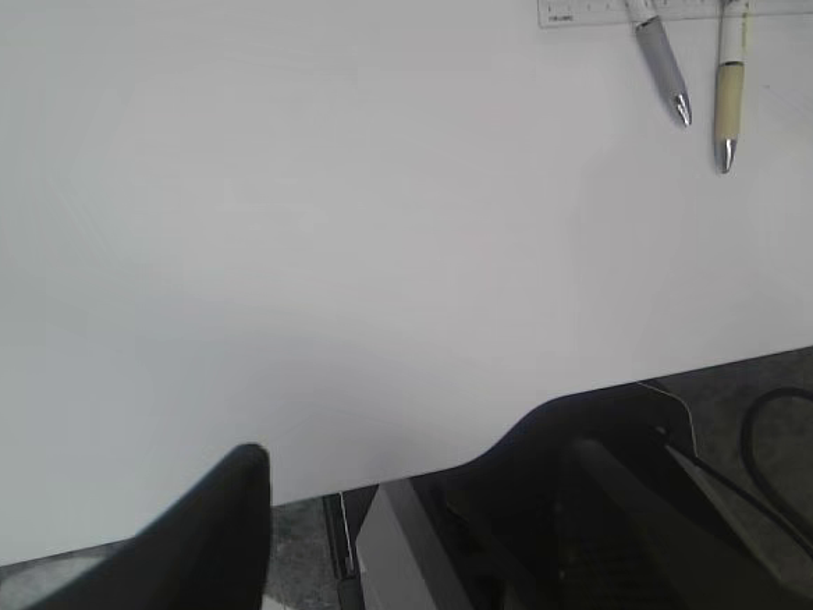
if the hand moves 34 cm straight ahead, does it still fall short of the beige pen at pixel (728, 61) Answer: No
How much should the hand move in the plane at right angles to the fingers to point right at the beige pen at pixel (728, 61)? Answer: About 16.1 cm to the right and 6.5 cm up.
